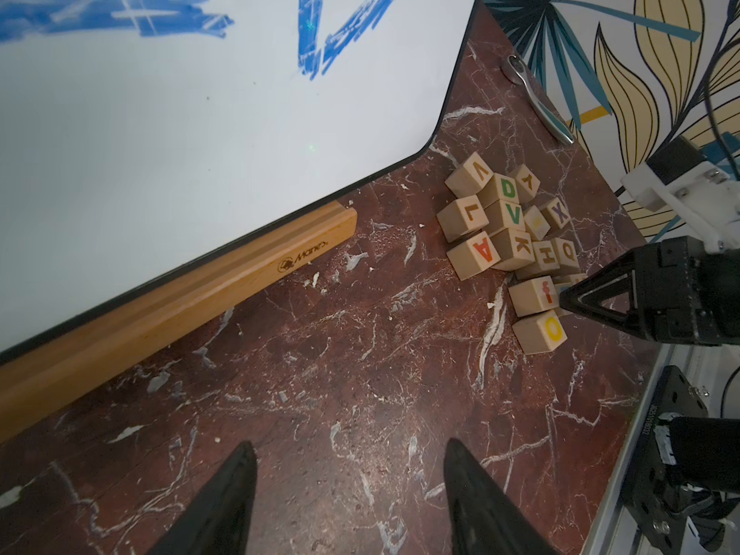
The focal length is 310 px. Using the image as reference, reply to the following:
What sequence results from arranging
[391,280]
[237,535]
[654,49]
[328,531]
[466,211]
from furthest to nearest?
[654,49]
[466,211]
[391,280]
[328,531]
[237,535]

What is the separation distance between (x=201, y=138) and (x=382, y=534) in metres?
0.245

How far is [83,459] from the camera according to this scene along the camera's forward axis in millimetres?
153

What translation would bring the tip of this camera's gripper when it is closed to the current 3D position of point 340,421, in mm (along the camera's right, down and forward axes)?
(-15, 45, 124)

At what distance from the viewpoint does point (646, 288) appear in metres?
0.243

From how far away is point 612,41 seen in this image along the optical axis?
1.574 ft

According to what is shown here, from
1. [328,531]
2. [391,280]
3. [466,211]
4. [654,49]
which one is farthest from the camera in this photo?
[654,49]

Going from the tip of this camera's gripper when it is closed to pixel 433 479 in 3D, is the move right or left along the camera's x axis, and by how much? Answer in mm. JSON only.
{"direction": "right", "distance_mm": 54}

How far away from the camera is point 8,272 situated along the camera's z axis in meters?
0.099

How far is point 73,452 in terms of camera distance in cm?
15.1

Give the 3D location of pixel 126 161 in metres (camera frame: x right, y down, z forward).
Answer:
(-0.089, -0.039, 0.107)

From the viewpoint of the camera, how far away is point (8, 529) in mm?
134

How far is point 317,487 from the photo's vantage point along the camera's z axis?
0.200 m

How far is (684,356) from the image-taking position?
0.454m

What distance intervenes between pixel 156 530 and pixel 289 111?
214mm

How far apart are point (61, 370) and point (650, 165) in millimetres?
406

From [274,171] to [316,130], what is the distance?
0.100ft

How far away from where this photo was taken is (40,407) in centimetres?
11.5

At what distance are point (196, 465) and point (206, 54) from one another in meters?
0.194

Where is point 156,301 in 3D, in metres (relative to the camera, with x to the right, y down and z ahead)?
(-0.102, 0.011, 0.142)

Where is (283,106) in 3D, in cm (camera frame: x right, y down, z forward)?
(-4.0, -7.4, 14.1)

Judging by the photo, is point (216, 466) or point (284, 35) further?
point (216, 466)

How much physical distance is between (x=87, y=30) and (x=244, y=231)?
0.096 meters

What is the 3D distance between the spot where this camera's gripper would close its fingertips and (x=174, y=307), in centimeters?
10.3

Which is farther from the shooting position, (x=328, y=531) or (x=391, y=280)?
(x=391, y=280)

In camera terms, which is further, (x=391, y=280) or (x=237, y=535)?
(x=391, y=280)

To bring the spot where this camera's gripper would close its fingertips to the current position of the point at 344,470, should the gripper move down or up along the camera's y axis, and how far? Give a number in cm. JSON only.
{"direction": "down", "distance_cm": 7.3}
